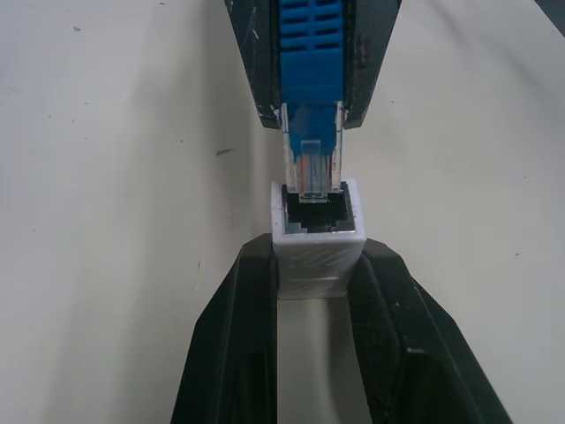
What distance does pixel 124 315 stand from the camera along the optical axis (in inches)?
3.76

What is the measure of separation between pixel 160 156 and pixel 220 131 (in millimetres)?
24

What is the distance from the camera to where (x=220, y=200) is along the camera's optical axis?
115 millimetres

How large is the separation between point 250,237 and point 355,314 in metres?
0.041

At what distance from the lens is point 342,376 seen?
3.44 inches

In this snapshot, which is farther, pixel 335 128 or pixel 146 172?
pixel 146 172

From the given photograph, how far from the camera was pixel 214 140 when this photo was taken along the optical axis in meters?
0.130

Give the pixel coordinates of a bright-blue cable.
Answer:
(311, 53)

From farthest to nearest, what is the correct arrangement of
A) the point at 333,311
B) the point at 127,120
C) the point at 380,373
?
1. the point at 127,120
2. the point at 333,311
3. the point at 380,373

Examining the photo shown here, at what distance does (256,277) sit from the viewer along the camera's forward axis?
0.236 ft

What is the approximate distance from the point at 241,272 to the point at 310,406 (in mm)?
39

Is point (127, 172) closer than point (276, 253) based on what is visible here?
No

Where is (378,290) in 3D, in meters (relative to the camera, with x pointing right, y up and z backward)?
(0.019, -0.015, -0.069)

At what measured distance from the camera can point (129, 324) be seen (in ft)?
0.310

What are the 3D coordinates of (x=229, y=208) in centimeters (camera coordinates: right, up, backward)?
(-1.7, 0.1, -11.3)

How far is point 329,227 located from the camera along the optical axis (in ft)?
0.252

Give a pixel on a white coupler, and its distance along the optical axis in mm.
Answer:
(318, 239), 76 mm

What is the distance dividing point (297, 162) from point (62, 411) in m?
0.083

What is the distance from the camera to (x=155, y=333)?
9.3cm
